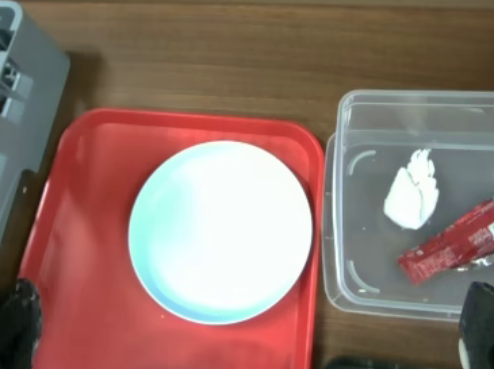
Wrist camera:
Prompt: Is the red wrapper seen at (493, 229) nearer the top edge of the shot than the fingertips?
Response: Yes.

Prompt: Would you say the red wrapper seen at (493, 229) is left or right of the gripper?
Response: Hmm, right.

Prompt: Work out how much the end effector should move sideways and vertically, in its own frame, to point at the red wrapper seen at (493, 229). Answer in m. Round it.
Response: It's 0.23m to the right and 0.18m down in the gripper's frame.

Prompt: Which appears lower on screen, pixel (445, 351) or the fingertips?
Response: In the camera image, pixel (445, 351) appears lower than the fingertips.

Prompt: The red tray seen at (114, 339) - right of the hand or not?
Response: no

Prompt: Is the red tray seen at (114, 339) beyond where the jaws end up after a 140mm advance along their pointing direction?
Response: yes

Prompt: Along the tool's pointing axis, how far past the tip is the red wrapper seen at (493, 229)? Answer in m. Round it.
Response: I'd say 0.27m.

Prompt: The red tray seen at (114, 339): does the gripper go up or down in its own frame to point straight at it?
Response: To aim directly at the red tray seen at (114, 339), the end effector must shift, in its own frame, down.

